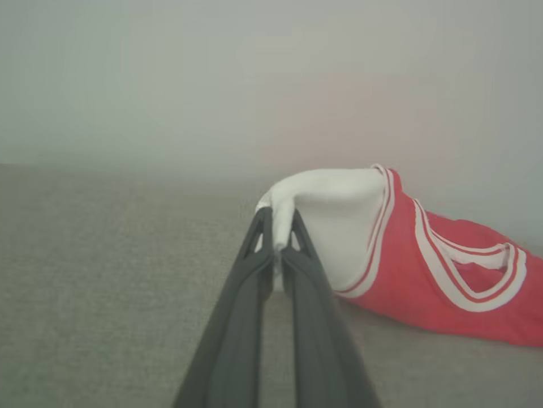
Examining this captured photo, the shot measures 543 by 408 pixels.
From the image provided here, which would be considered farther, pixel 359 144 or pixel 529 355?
pixel 359 144

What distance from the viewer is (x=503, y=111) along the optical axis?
0.41m

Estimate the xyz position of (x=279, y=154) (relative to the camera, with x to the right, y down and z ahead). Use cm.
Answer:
(1.2, -8.1, 45.5)

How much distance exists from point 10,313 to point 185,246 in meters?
0.12

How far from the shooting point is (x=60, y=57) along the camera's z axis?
37.2 cm

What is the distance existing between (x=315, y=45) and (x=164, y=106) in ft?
0.76

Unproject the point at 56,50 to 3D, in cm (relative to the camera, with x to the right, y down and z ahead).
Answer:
(-28.5, -20.3, 36.7)

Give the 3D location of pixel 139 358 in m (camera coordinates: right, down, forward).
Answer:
(-0.078, 0.091, 0.168)

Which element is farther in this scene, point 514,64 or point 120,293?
point 514,64

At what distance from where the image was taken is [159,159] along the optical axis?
18.20 inches

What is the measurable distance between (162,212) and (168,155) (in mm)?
203

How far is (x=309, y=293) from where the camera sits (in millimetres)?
71

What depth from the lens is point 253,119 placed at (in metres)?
0.42

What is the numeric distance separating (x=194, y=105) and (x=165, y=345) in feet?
1.09

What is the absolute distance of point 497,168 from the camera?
1.531 ft

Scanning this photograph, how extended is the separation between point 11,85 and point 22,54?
55 millimetres

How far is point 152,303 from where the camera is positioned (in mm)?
198

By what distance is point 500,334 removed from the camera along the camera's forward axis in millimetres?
231

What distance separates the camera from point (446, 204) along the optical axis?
20.34 inches

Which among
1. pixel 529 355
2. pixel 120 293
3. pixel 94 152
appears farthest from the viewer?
pixel 94 152

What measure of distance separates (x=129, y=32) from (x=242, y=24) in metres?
0.14

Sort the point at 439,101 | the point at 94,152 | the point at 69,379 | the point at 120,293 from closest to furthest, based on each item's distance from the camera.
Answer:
the point at 69,379, the point at 120,293, the point at 439,101, the point at 94,152

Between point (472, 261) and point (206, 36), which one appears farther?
point (206, 36)
